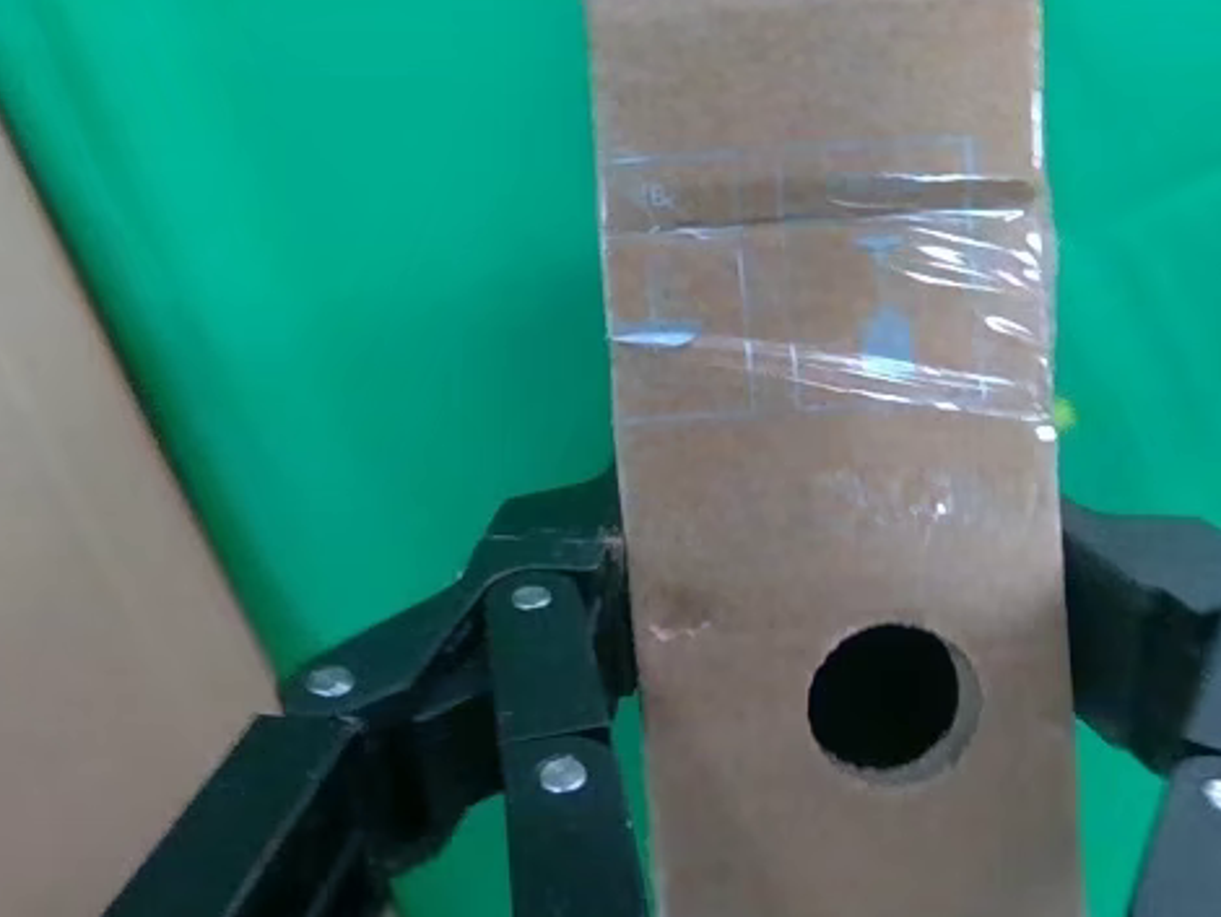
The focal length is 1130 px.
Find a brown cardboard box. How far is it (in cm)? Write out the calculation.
Pixel: (817, 68)
Endpoints: (619, 466), (1049, 441)
Size in the image = sqrt((1049 - 619)^2 + (466 - 441)^2) = 431 px
Physical size ≈ 5.1 cm
Distance from the camera = focal length * physical size / size in the image = 1130 * 5.1 / 431 = 13.4 cm
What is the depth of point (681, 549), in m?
0.135
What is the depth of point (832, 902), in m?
0.136
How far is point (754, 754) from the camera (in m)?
0.136
